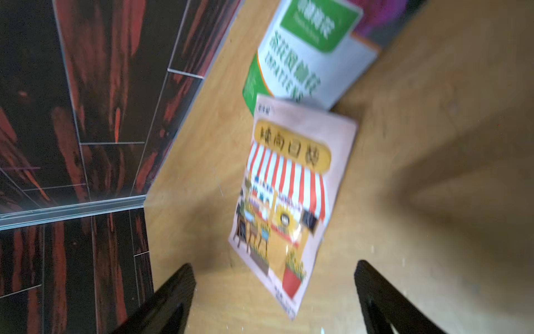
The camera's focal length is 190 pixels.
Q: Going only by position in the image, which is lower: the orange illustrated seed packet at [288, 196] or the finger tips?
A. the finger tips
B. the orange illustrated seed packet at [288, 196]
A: A. the finger tips
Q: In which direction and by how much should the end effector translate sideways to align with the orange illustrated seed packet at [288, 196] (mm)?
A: right: 16mm
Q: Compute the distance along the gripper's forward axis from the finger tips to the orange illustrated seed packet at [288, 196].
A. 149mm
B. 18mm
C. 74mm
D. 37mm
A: C. 74mm
